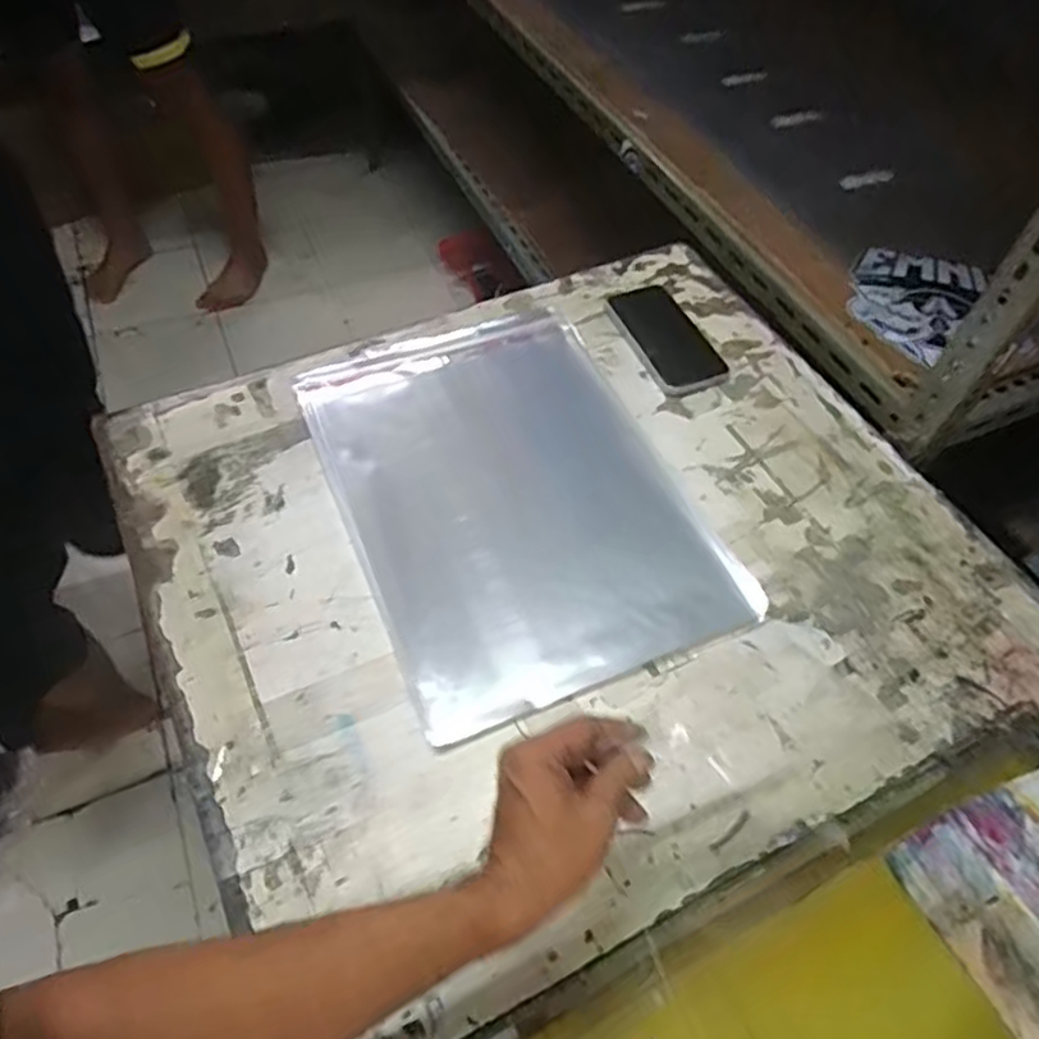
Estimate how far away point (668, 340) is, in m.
0.891
